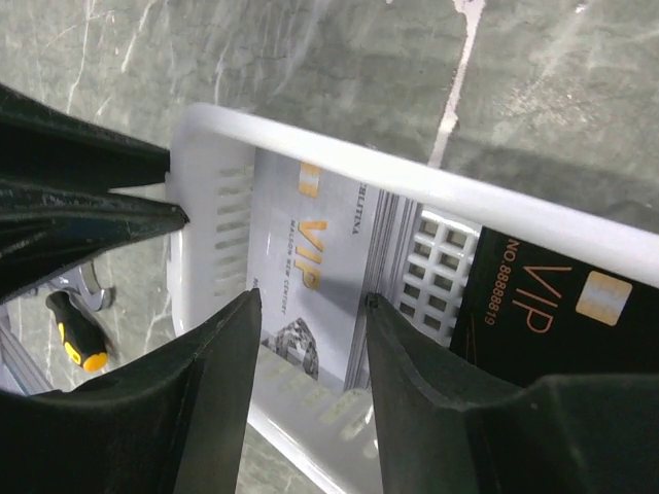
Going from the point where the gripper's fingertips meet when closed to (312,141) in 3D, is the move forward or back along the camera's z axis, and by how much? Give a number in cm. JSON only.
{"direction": "back", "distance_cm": 3.6}

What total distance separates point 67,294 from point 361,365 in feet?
1.029

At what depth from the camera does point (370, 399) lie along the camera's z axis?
164 mm

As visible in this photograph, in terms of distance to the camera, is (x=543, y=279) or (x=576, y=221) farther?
(x=543, y=279)

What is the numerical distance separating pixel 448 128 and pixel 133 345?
0.913 feet

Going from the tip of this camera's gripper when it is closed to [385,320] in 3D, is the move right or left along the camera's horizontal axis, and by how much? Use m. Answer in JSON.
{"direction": "right", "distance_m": 0.020}

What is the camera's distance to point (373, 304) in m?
0.131

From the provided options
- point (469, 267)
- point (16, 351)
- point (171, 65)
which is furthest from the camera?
point (16, 351)

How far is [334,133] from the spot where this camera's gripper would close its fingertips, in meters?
0.060

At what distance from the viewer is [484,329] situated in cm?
12.4

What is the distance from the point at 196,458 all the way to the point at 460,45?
0.120 meters

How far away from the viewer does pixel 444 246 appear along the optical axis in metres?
0.129

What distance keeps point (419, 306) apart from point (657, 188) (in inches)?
2.67

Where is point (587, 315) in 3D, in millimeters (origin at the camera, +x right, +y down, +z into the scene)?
(61, 16, 106)

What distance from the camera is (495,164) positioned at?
0.125 metres

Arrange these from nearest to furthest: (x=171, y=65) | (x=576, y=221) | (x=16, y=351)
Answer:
(x=576, y=221), (x=171, y=65), (x=16, y=351)

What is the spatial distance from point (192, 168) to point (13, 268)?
69 mm

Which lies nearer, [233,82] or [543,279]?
[543,279]

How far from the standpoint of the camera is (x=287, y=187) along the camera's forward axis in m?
0.158

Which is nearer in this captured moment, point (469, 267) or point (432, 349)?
point (432, 349)

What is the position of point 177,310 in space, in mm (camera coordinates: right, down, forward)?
(-60, 25, 177)

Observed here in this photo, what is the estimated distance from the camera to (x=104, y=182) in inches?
6.06

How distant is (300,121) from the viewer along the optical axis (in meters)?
0.168

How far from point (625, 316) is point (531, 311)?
2.0 centimetres

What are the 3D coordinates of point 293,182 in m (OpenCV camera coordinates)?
(-0.012, -0.022, 0.156)

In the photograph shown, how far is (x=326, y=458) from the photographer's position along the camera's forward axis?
0.146 m

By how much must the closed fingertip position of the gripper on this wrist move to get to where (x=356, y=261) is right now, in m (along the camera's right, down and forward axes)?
(0.015, -0.013, -0.005)
